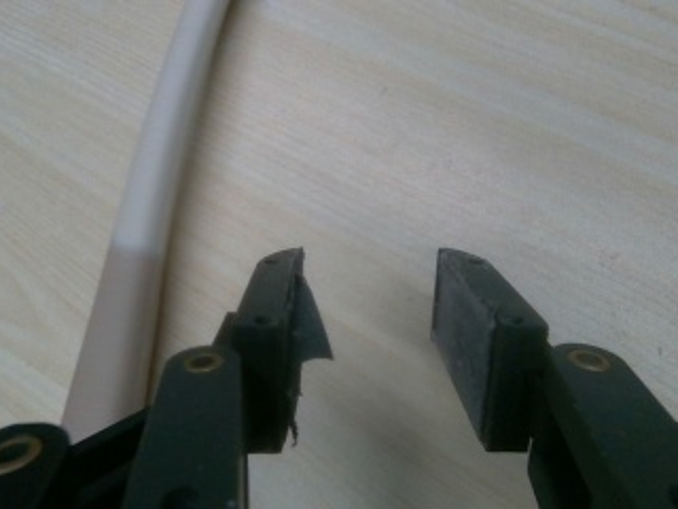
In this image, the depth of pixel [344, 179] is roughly 0.14 meters.
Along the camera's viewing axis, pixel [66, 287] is 0.15 meters out.
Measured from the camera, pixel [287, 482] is 0.13 meters away.
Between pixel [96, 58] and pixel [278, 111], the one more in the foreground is pixel [278, 111].
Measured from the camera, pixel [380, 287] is 0.13 meters away.
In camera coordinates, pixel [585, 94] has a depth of 0.13 meters.
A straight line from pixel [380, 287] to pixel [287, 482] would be 0.06 meters long.
